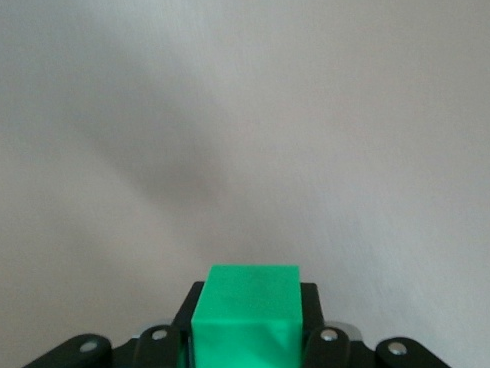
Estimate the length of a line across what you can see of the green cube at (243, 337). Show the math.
True size ~ 3.3 cm
Endpoints: (193, 337), (301, 337)
Size in the image = 301 - 193 = 108 px
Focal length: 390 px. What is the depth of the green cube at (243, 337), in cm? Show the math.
Depth = focal length * true size / size in the image = 390 * 3.3 / 108 = 11.9 cm
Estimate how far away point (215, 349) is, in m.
0.118
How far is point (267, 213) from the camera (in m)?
0.236
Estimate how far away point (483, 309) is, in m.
0.267
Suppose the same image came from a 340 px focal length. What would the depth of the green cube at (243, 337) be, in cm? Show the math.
Depth = focal length * true size / size in the image = 340 * 3.3 / 108 = 10.4 cm
